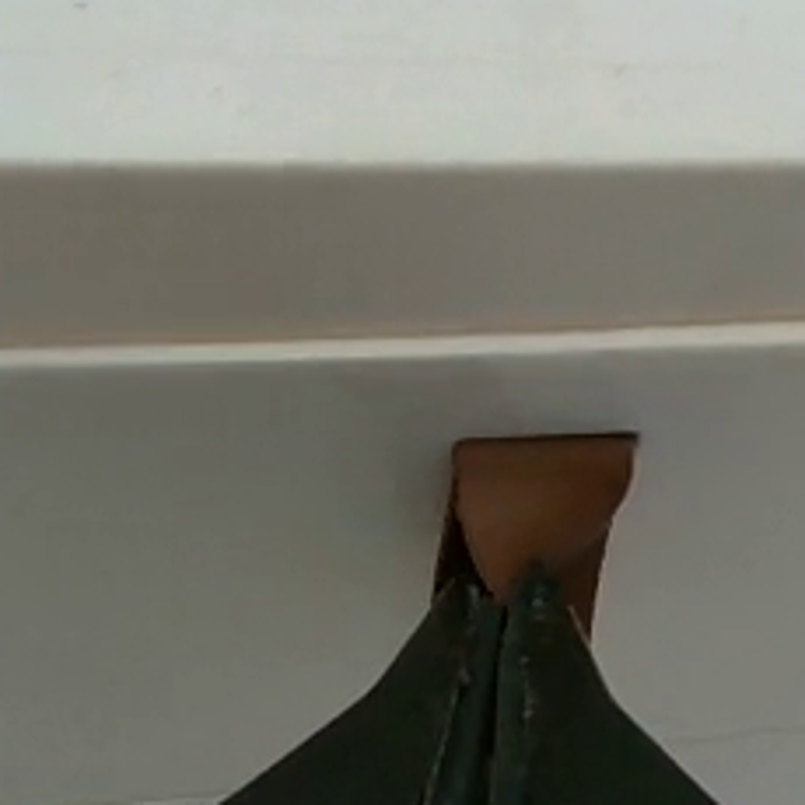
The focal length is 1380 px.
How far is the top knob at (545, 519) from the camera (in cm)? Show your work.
Physical size ≈ 1.7 cm
Edges: (451, 494), (607, 536)
Size in the image = √((607 − 451)² + (536 − 494)²) = 162 px
Distance = focal length × physical size / size in the image = 1380 × 1.7 / 162 = 14.5 cm
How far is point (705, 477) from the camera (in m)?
0.150
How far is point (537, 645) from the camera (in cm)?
12.0
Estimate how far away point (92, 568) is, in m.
0.140
